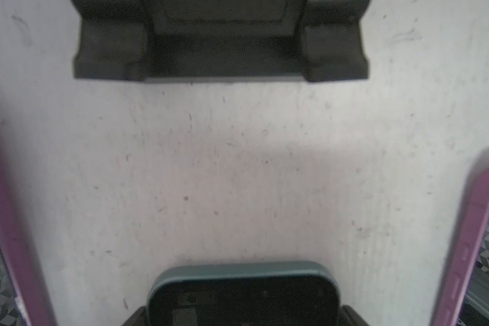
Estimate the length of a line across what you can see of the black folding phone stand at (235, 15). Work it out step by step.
Physical size ≈ 7.3 cm
Edge pixels: (81, 15), (361, 15)
Size in the image = 361 - 81 = 280 px
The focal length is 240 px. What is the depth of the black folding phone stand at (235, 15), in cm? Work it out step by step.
Distance from the camera = focal length × physical size / size in the image = 240 × 7.3 / 280 = 6.3 cm
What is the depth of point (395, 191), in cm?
9.2
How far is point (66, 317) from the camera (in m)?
0.096
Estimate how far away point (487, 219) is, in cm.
8.7
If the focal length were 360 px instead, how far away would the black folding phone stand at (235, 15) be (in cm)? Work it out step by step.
Distance from the camera = focal length × physical size / size in the image = 360 × 7.3 / 280 = 9.4 cm
